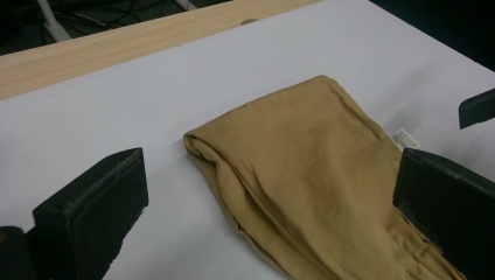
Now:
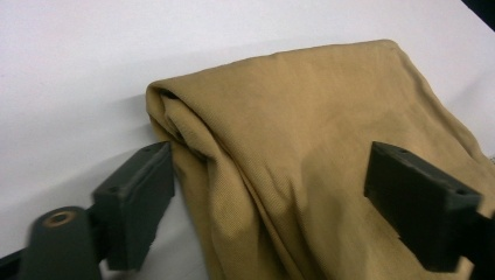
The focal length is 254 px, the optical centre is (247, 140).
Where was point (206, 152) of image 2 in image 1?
[213, 159]
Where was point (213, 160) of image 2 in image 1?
[217, 162]
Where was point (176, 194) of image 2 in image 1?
[205, 183]
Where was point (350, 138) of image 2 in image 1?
[293, 141]
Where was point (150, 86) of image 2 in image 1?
[184, 135]
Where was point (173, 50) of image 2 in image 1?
[192, 113]
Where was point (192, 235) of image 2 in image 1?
[214, 200]
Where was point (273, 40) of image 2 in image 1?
[250, 91]
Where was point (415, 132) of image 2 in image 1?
[338, 130]
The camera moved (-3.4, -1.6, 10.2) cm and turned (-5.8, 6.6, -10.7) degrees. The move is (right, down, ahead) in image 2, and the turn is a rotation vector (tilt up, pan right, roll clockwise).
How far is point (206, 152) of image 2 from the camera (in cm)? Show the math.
Same point in image 1: (213, 159)
Lens distortion: small
With the camera's turn undone = (213, 159) rotated by (5.8, -6.6, 10.7) degrees = (182, 124)
Shift in y = 124 - 152 = -28 px
Pixels from centre = 124 - 140 = -16 px
Depth = (focal length * move down - pixels from centre * move ahead) / shift = (254 * (-1.6) - (-16) * 10.2) / (-28) = (-406.4 - (-163.2)) / (-28) = -243.2 / (-28) = 8.7 cm
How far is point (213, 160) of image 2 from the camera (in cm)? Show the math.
Same point in image 1: (217, 162)
Lens distortion: small
With the camera's turn undone = (217, 162) rotated by (5.8, -6.6, 10.7) degrees = (186, 128)
Shift in y = 128 - 160 = -32 px
Pixels from centre = 128 - 140 = -12 px
Depth = (focal length * move down - pixels from centre * move ahead) / shift = (254 * (-1.6) - (-12) * 10.2) / (-32) = (-406.4 - (-122.4)) / (-32) = -284 / (-32) = 8.9 cm
